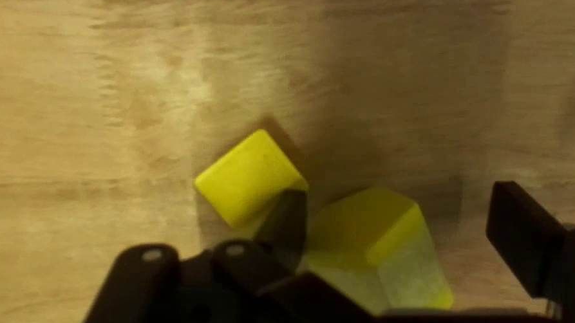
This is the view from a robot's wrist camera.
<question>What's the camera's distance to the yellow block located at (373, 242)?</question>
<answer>13.3 cm</answer>
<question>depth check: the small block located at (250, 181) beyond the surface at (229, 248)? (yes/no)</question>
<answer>Yes</answer>
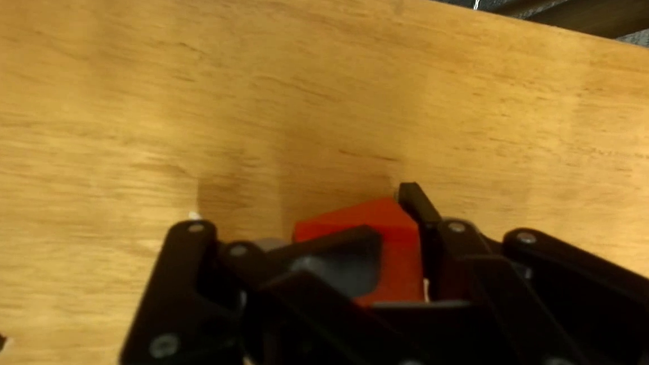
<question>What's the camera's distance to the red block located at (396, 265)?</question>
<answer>14.2 cm</answer>
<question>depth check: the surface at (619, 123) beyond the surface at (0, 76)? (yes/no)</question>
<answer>Yes</answer>
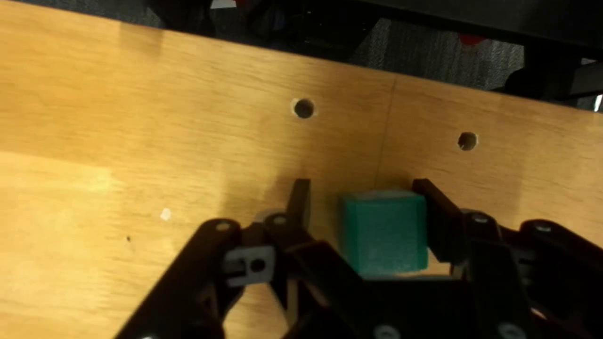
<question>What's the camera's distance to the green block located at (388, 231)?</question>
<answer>14.5 cm</answer>
